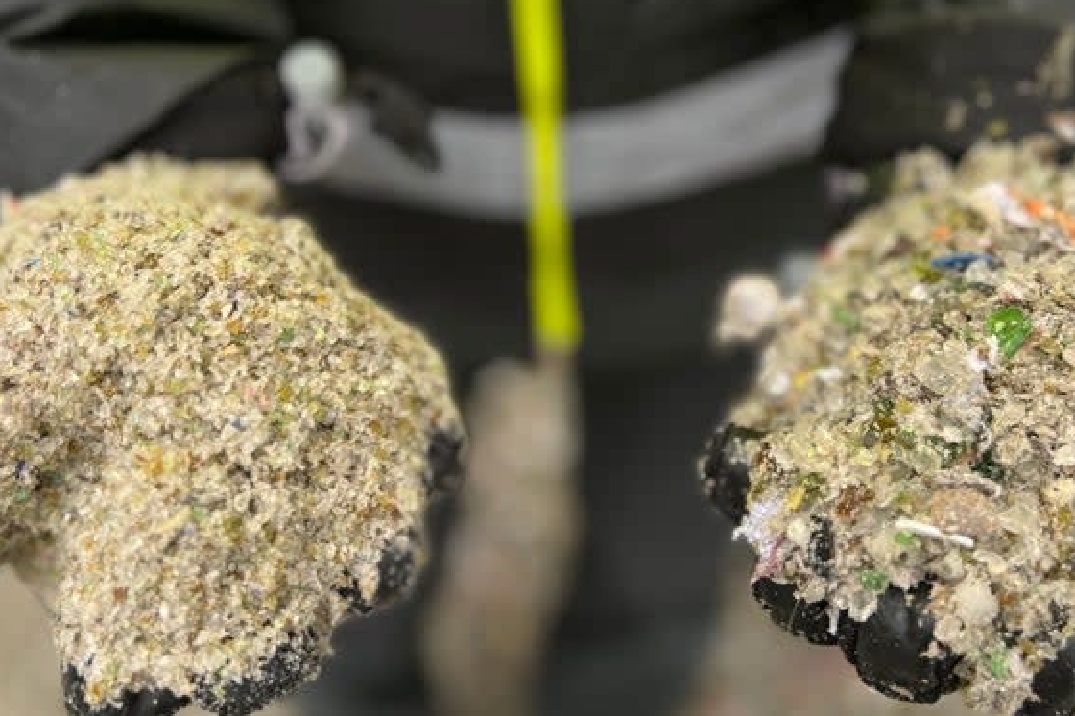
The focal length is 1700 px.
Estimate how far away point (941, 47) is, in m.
0.463
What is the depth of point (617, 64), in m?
0.538
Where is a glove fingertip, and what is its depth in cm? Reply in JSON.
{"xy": [903, 649], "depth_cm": 35.8}
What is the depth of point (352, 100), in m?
0.504
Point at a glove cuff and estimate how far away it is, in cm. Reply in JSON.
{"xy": [1037, 89], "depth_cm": 44.8}
